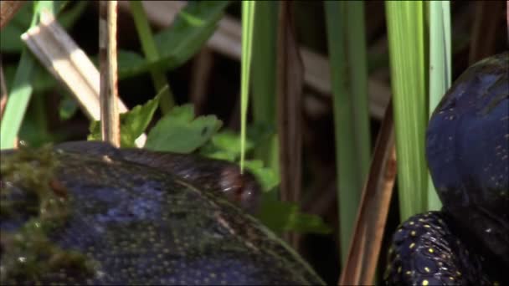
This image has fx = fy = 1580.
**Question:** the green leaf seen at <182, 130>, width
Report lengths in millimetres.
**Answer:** 24

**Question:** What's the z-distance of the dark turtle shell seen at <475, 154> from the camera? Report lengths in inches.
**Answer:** 25.5

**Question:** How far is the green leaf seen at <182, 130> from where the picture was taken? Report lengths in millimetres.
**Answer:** 777

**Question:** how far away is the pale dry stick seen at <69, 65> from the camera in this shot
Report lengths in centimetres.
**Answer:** 81.2

